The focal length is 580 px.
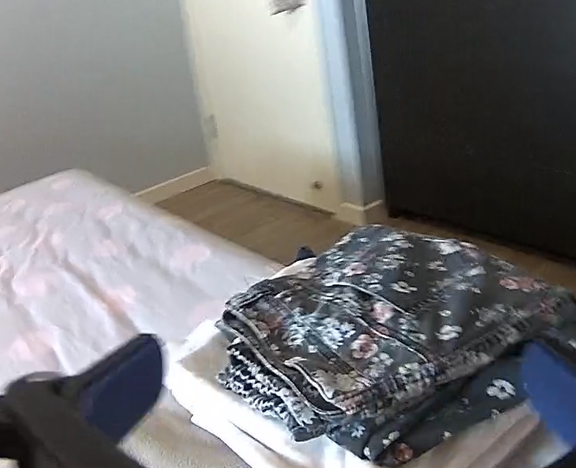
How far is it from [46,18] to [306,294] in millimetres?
2043

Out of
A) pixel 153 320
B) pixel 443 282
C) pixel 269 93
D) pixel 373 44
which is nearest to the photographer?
pixel 443 282

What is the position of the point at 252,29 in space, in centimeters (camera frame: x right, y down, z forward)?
(-14.3, -75.6, 211.2)

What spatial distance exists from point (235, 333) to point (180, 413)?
0.091 m

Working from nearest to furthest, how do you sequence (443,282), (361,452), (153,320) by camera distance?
1. (361,452)
2. (443,282)
3. (153,320)

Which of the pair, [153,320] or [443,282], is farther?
[153,320]

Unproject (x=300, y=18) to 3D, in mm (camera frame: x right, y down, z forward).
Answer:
(33, -723, 1903)

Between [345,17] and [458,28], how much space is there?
1.369 ft

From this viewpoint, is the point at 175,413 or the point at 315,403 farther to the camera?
the point at 175,413

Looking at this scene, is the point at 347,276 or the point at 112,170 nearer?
the point at 347,276

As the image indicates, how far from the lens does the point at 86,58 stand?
2196 millimetres

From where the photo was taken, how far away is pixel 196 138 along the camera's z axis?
8.523 feet

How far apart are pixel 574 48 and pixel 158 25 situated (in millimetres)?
1729

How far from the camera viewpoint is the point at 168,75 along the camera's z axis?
95.99 inches

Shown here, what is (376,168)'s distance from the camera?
78.47 inches

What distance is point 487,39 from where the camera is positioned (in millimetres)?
1431

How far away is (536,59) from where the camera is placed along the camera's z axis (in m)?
1.343

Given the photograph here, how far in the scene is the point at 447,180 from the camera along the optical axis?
1.736 metres

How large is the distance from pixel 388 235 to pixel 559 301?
0.190 metres

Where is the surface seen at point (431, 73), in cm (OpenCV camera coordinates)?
(40.8, -46.0, 162.3)

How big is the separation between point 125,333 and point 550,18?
1183 millimetres

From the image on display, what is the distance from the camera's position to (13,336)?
760mm

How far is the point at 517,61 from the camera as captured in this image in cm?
139.1
